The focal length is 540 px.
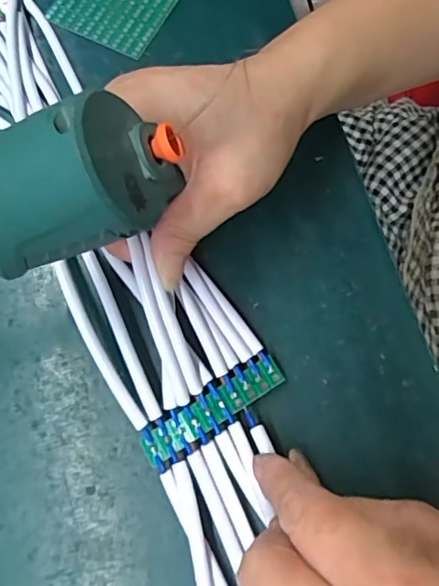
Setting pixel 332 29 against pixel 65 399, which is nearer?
pixel 332 29

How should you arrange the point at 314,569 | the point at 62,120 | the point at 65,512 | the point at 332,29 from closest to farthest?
1. the point at 62,120
2. the point at 314,569
3. the point at 332,29
4. the point at 65,512

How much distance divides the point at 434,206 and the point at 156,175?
0.277m

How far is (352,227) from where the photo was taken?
0.296m

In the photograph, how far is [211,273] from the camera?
28.9 cm

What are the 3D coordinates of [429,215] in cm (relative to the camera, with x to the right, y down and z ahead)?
(14.8, -5.6, 37.6)

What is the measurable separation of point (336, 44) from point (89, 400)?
0.207 metres

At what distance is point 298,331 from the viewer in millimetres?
285

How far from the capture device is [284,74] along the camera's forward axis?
0.225 metres

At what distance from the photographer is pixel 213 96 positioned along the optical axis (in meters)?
0.206

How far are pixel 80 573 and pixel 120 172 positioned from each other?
19.3 cm

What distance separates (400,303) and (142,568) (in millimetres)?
170

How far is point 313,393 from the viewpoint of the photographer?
0.919ft

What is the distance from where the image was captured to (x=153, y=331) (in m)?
0.264

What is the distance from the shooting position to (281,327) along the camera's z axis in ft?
0.936

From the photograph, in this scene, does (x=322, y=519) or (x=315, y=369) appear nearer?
(x=322, y=519)

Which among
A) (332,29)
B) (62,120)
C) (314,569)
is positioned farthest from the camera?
(332,29)

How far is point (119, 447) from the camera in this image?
10.83 inches

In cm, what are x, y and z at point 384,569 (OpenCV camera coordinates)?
(4.9, 7.8, 18.0)

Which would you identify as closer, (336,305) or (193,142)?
(193,142)

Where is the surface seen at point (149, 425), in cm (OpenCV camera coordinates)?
(-3.1, 5.6, 26.2)

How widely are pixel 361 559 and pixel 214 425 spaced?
0.302 feet

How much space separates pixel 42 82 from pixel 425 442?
0.278 metres
